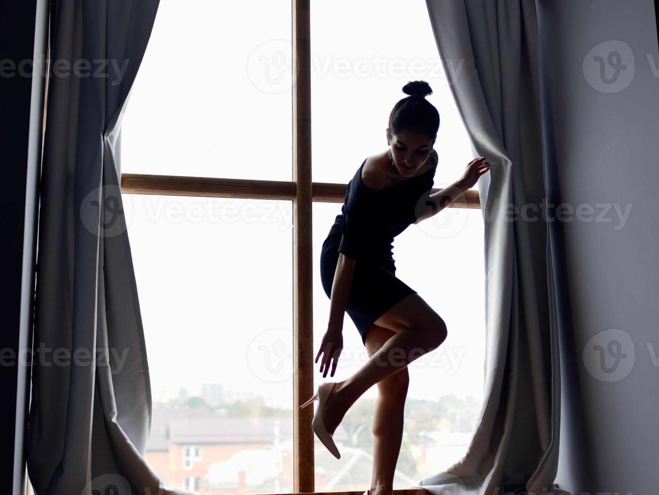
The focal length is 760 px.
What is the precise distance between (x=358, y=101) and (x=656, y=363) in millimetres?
1590

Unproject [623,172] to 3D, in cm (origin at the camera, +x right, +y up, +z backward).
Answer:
(111, 28, -289)

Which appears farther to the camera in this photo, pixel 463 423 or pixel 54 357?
pixel 463 423

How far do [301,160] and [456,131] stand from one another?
2.51ft

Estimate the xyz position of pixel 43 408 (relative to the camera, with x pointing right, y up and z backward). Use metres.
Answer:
(-0.95, -0.54, -2.55)

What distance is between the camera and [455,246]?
3338 millimetres

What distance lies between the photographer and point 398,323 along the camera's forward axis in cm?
245

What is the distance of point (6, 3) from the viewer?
7.44ft

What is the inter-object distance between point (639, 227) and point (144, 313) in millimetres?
1872

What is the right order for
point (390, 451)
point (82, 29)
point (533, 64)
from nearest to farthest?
point (390, 451) < point (82, 29) < point (533, 64)

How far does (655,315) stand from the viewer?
2704 mm

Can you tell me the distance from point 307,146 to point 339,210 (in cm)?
30

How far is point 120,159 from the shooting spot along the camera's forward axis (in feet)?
9.46

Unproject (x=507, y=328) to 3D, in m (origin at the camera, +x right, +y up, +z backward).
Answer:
(0.71, -0.32, -3.07)

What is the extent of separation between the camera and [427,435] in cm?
317

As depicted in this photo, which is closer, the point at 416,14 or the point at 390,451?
the point at 390,451

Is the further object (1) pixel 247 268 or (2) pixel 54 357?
(1) pixel 247 268

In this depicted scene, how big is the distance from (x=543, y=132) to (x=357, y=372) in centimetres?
160

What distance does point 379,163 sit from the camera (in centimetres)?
243

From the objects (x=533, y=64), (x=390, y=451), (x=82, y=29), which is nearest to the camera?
(x=390, y=451)

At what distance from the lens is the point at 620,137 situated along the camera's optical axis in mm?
2911

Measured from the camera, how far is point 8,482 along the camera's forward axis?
207cm

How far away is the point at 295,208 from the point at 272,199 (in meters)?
0.10
